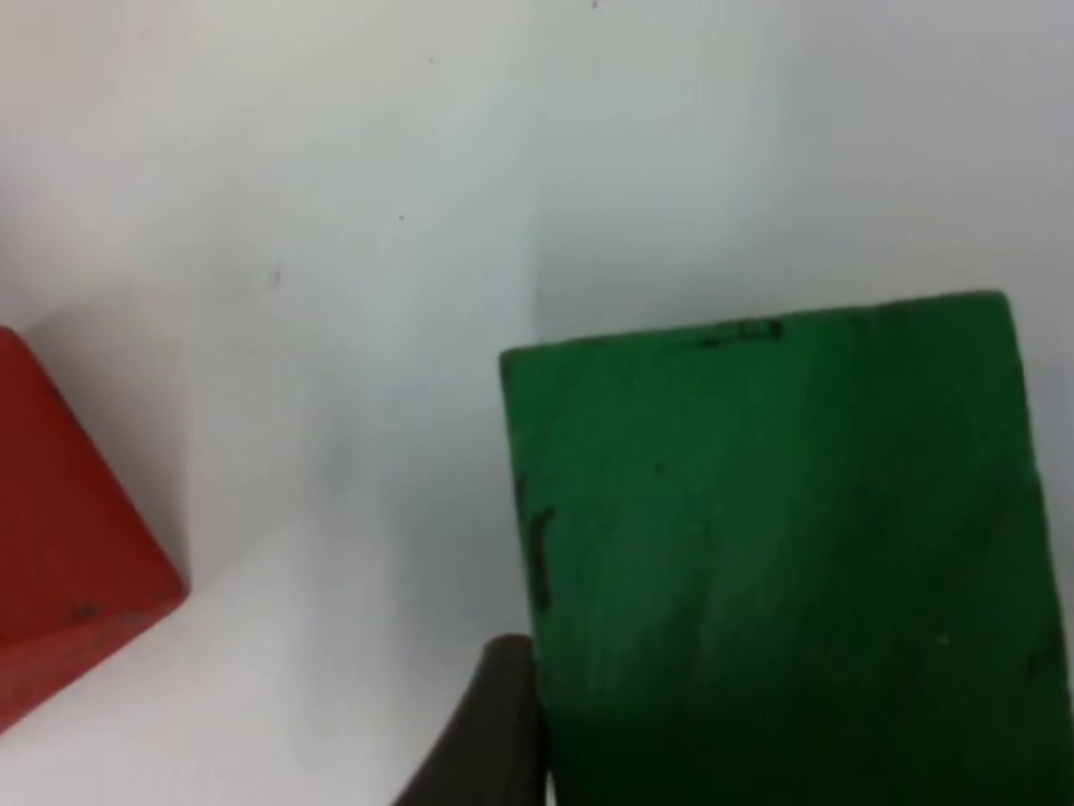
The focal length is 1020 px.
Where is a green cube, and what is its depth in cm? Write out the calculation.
Pixel: (772, 556)
Edges: (531, 606), (1050, 545)
Apparent span = sqrt((1050 - 531)^2 + (606 - 545)^2) = 523 px
Actual span ≈ 4.8 cm
Depth = focal length * actual span / apparent span = 1020 * 4.8 / 523 = 9.4 cm
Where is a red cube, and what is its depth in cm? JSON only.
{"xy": [59, 556], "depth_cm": 13.0}
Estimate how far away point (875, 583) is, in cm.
9.7
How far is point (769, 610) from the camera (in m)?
0.098
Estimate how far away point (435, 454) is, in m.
0.155
